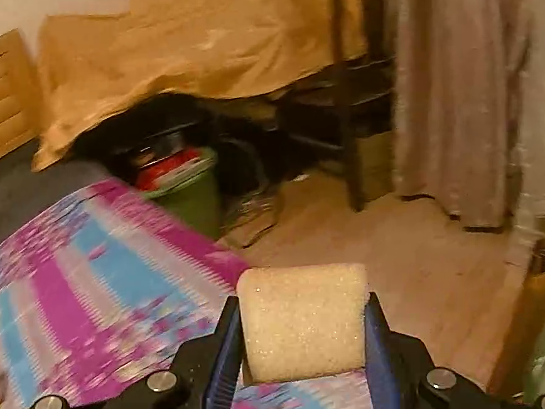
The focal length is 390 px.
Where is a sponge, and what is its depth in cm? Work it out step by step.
Location: (301, 317)
Endpoints: (242, 327), (363, 317)
Span in the image = √((363 − 242)² + (327 − 317)²) = 121 px
True span ≈ 3.4 cm
Distance from the camera = focal length × true span ÷ span in the image = 390 × 3.4 ÷ 121 = 11.0 cm
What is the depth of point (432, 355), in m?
0.91
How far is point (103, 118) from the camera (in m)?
1.02
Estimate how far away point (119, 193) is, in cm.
82.4
